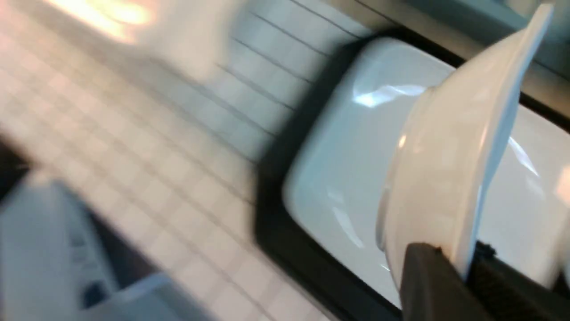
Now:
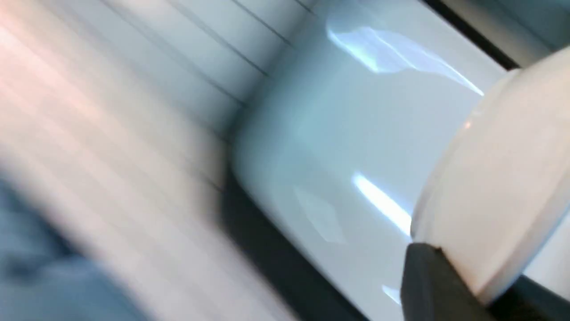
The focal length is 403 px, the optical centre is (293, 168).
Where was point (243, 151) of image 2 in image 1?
[283, 178]
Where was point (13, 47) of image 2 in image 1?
[86, 116]
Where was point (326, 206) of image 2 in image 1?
[358, 216]
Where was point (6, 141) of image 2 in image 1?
[89, 193]
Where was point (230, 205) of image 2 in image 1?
[278, 224]
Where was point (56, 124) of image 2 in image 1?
[129, 175]
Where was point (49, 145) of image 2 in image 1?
[125, 193]
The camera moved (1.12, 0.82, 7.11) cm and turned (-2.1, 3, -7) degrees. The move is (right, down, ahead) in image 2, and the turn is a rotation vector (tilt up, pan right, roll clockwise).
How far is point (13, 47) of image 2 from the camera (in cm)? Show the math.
Same point in image 1: (86, 116)
Lens distortion: small
Corrected for the turn = (86, 116) rotated by (2.1, -3, 7) degrees = (66, 72)
Shift in x = 66 − 13 = 53 px
Pixels from centre = 66 − 293 = -227 px
Depth = (focal length × move right − pixels from centre × move ahead) / shift = (403 × 1.12 − (-227) × 7.11) / 53 = (451.36 − (-1613.97)) / 53 = 2065.33 / 53 = 39.0 cm
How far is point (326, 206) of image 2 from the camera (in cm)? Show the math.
Same point in image 1: (358, 216)
Lens distortion: small
Corrected for the turn = (358, 216) rotated by (2.1, -3, 7) degrees = (331, 207)
Shift in x = 331 − 326 = 5 px, too small to triangulate
Depth by eye ≈ 36.0 cm
